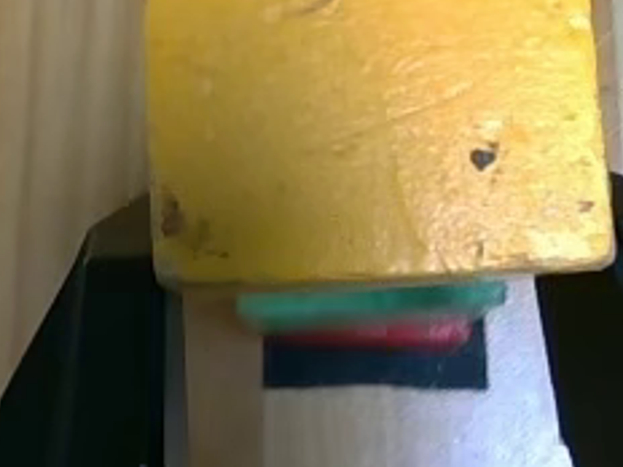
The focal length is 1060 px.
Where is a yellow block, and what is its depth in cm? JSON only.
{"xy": [366, 30], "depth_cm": 9.5}
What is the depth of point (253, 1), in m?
0.097
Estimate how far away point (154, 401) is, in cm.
8.7
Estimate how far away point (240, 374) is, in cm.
24.0
